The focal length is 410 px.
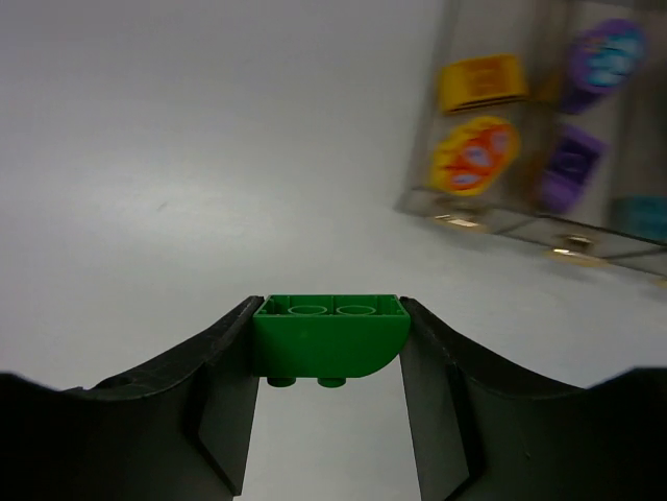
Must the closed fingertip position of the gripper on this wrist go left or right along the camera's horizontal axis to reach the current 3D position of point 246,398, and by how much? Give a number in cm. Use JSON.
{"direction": "left", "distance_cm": 2.5}

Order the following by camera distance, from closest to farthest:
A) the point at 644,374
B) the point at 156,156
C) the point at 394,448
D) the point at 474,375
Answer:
the point at 644,374
the point at 474,375
the point at 394,448
the point at 156,156

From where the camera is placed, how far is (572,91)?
295mm

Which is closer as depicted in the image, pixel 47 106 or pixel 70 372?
pixel 70 372

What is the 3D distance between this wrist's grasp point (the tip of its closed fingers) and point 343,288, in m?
0.152

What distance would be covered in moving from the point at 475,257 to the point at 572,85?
0.460ft

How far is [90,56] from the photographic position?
0.324 meters

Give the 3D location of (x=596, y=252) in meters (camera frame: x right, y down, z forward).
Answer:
(0.192, 0.002, 0.293)

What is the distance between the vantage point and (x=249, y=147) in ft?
1.031

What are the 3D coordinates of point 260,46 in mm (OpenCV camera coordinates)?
(-56, -161, 325)

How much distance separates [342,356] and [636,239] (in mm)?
244

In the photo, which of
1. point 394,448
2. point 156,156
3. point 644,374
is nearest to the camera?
point 644,374

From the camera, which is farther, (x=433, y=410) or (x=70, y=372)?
(x=70, y=372)

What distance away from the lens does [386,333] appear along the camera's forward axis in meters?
0.123

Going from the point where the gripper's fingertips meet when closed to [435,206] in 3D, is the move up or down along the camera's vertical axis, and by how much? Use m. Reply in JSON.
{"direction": "up", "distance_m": 0.051}

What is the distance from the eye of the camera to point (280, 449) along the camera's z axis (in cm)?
28.6

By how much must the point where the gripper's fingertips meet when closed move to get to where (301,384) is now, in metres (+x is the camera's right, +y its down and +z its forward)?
(-0.020, 0.075, 0.142)

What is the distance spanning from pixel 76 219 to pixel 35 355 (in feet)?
0.335

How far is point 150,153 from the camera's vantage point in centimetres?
31.3

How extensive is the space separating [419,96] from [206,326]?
0.778 ft

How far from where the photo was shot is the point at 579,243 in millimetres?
288

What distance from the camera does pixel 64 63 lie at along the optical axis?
32.3cm

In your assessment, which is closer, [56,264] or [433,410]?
[433,410]

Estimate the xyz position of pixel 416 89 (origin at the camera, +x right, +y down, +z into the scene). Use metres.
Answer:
(0.068, -0.125, 0.321)

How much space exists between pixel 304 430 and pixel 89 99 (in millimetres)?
300

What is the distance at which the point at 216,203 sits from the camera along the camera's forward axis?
0.308 metres

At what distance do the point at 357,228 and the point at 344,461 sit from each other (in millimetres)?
166
